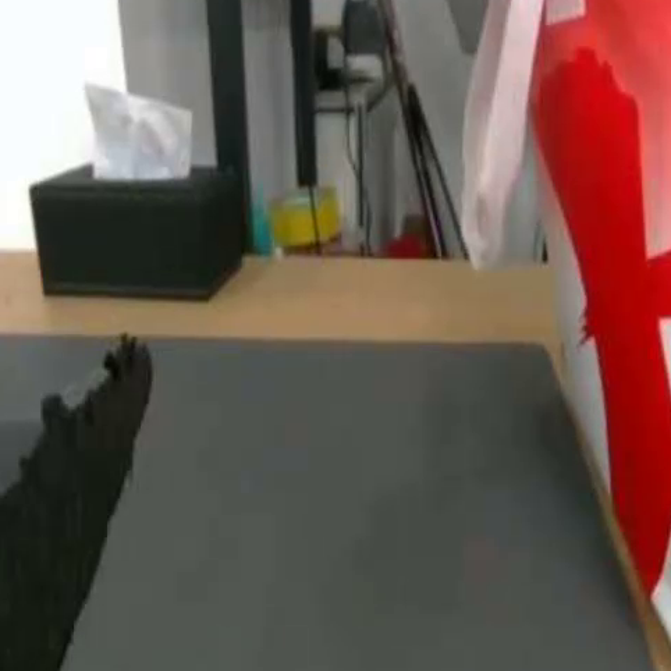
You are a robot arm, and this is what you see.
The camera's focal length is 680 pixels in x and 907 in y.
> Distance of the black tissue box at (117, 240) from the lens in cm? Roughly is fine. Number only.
73
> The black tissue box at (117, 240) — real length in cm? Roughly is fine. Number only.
23
